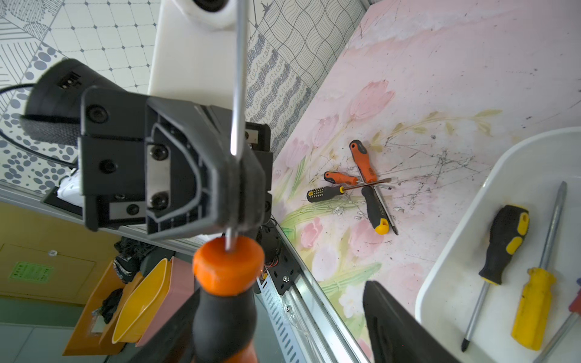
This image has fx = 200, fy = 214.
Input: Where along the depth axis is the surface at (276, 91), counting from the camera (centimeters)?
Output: 68.7 centimeters
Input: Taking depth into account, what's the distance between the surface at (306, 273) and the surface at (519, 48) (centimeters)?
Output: 49.4 centimeters
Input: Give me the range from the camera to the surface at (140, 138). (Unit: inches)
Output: 4.2 inches
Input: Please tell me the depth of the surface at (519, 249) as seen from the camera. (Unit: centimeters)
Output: 22.3 centimeters
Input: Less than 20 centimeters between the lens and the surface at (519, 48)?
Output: No
